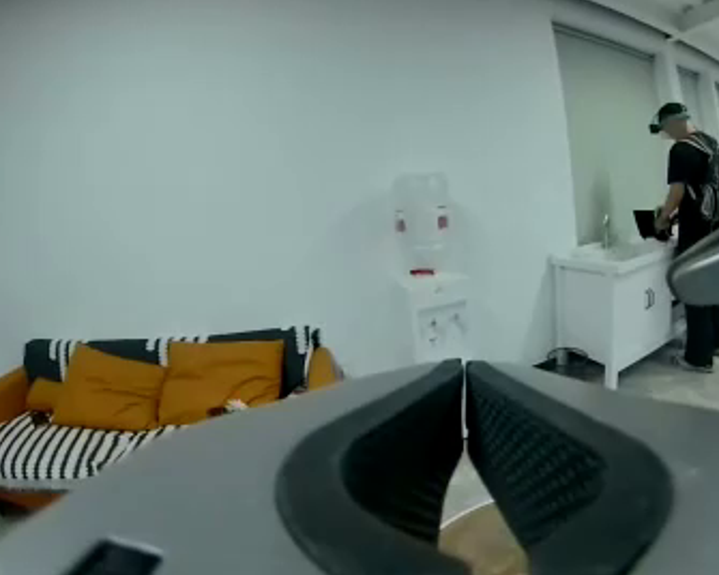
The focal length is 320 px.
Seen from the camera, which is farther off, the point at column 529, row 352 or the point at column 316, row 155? The point at column 529, row 352.
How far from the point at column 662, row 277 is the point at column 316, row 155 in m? 2.18 meters.
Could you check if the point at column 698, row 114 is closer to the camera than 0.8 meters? No.
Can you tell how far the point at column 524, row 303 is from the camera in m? 1.89 meters.
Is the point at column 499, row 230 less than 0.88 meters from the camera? No.
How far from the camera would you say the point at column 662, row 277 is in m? 1.46 meters.
